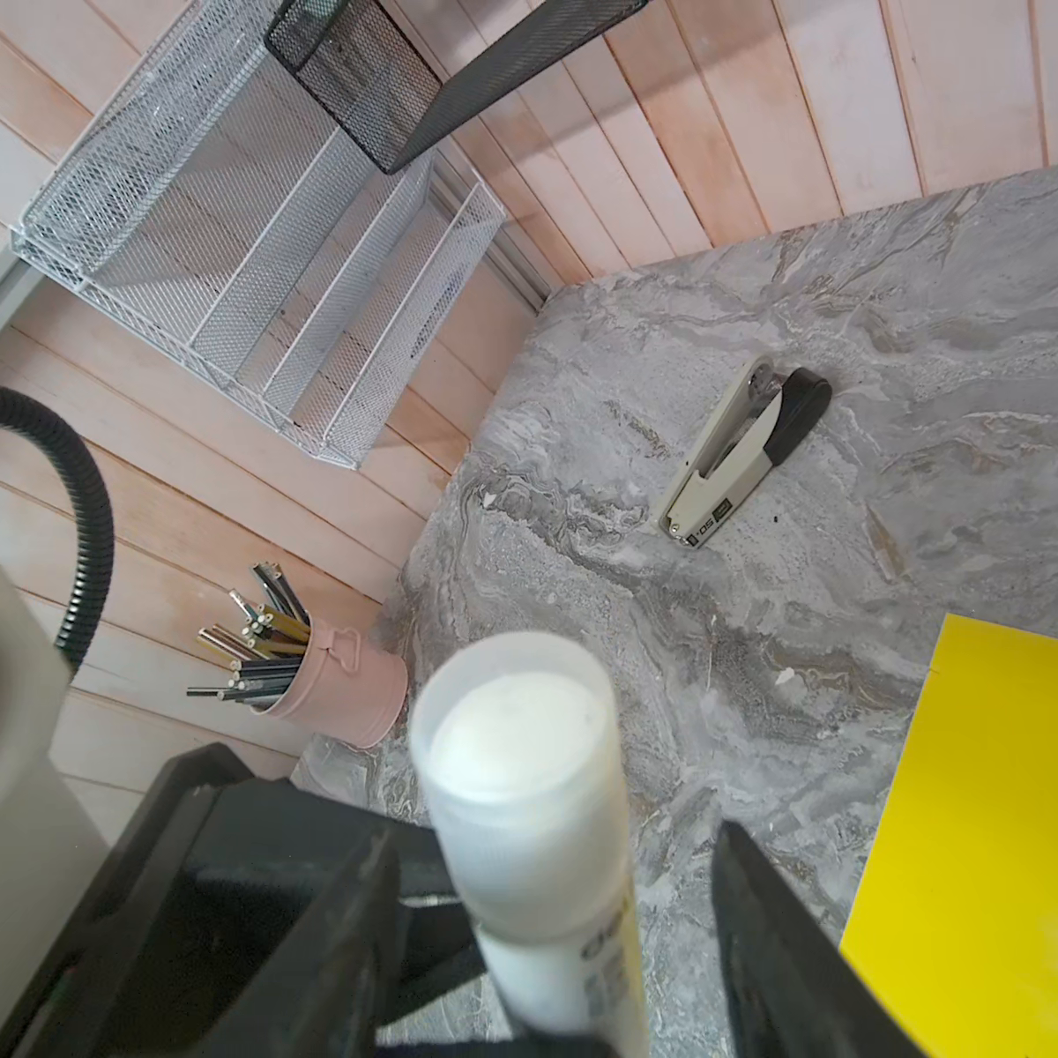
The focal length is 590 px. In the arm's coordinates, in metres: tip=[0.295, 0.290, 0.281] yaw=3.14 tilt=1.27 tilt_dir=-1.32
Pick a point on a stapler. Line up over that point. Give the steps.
Stapler: at (765, 413)
Spot straight below the gripper: (943, 982)
Gap right in the picture ≈ 0.015 m, ignoring height (the point only appears left of the landing spot because of the viewpoint)
Gap up in the picture ≈ 0.309 m
Picture right, in the arm's axes = (cos(yaw), sin(yaw)) = (cos(3.14), sin(3.14)) = (-1.000, 0.002)
Picture up, in the arm's axes = (-sin(yaw), cos(yaw)) = (-0.002, -1.000)
Move = gap right * picture right + gap up * picture up = 0.015 * (-1.000, 0.002) + 0.309 * (-0.002, -1.000) = (-0.016, -0.309) m
Goal = tip + move = (0.295, 0.290) + (-0.016, -0.309) = (0.279, -0.019) m
Length of the move = sqrt((-0.016)^2 + (-0.309)^2) = 0.309 m
Lined up before the move (within 0.02 m)? 0.309 >= 0.02, so no
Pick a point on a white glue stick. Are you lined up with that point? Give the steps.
White glue stick: at (577, 964)
Spot straight below the gripper: (943, 982)
Gap right in the picture ≈ 0.011 m, ignoring height (the point only appears left of the landing spot because of the viewpoint)
Gap up in the picture ≈ -0.014 m, ignoring height (the point only appears above the landing spot because of the viewpoint)
Picture right, in the arm's axes = (cos(yaw), sin(yaw)) = (cos(3.14), sin(3.14)) = (-1.000, 0.002)
Picture up, in the arm's axes = (-sin(yaw), cos(yaw)) = (-0.002, -1.000)
Move = gap right * picture right + gap up * picture up = 0.011 * (-1.000, 0.002) + (-0.014) * (-0.002, -1.000) = (-0.011, 0.014) m
Goal = tip + move = (0.295, 0.290) + (-0.011, 0.014) = (0.284, 0.304) m
Length of the move = sqrt((-0.011)^2 + 0.014^2) = 0.018 m
Lined up (within 0.02 m)? 0.018 < 0.02, so yes
